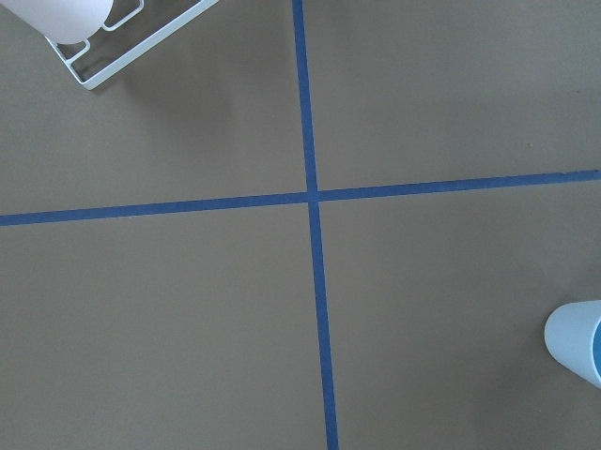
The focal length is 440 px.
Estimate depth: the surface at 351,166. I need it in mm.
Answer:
408 mm
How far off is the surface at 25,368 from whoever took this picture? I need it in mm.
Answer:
395 mm
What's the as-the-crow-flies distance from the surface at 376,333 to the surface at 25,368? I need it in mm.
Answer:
320 mm
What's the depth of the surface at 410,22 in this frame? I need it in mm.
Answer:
418 mm
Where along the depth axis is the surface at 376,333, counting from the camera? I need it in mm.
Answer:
395 mm
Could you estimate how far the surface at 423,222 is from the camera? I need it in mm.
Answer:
403 mm
